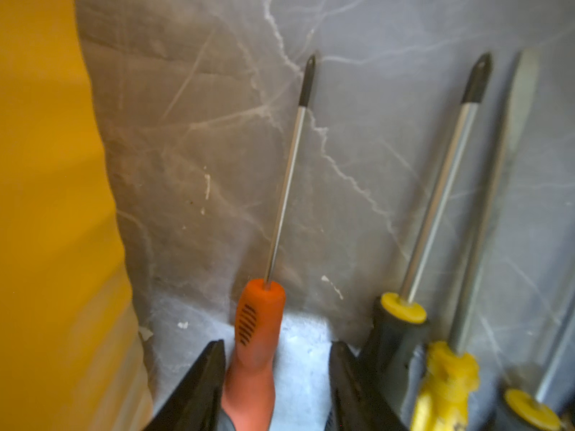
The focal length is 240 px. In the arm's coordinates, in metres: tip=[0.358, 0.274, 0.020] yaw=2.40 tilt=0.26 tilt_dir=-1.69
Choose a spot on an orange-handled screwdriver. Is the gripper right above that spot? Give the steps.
Orange-handled screwdriver: at (258, 328)
Going straight down, the gripper lands at: (268, 354)
Gap right in the image ≈ -0.004 m
Gap up in the image ≈ 0.013 m
Image right, in the arm's axes = (cos(yaw), sin(yaw)) = (cos(2.40), sin(2.40)) = (-0.737, 0.675)
Image up, in the arm's axes = (-sin(yaw), cos(yaw)) = (-0.675, -0.737)
Move = gap right * image right + gap up * image up = -0.004 * (-0.737, 0.675) + 0.013 * (-0.675, -0.737) = (-0.006, -0.012) m
Target = tip + move = (0.358, 0.274) + (-0.006, -0.012) = (0.352, 0.262) m
Distance to move = sqrt((-0.006)^2 + (-0.012)^2) = 0.013 m
Lined up (within 0.02 m)? 0.013 < 0.02, so yes
